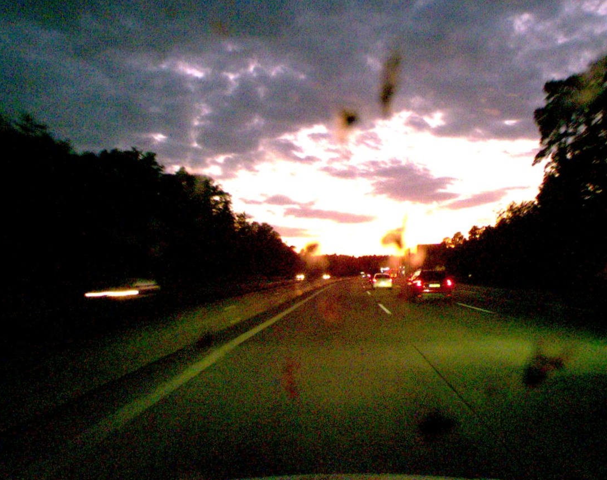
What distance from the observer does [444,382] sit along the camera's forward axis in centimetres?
746

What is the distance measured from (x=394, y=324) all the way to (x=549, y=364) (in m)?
7.35

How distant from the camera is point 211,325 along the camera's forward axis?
46.4 ft

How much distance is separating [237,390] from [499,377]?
3.76 meters

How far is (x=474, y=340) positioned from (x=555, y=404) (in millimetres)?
5870

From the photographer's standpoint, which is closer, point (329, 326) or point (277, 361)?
point (277, 361)

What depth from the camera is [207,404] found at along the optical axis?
645cm

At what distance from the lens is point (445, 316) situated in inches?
741

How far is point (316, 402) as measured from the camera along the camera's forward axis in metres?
6.41

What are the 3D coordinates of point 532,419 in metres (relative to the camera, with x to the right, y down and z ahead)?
(2.38, 1.84, 5.44)

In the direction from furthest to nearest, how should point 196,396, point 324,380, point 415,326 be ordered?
point 415,326 → point 324,380 → point 196,396

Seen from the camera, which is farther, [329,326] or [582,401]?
[329,326]

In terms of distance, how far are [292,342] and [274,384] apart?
458 centimetres

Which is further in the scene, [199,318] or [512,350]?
[199,318]

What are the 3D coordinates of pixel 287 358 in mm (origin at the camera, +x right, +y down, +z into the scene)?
(-286, 2130, 9798)

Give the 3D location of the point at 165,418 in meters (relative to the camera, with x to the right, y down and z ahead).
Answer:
(-1.49, 1.89, 5.84)

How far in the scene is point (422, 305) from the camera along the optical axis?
24357 millimetres

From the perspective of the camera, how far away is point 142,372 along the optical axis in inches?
342

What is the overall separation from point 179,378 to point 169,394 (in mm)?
1133

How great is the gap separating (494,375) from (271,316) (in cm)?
1316

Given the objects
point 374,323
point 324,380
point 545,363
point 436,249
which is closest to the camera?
point 324,380

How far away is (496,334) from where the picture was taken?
12986mm

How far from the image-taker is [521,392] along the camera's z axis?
6588 millimetres
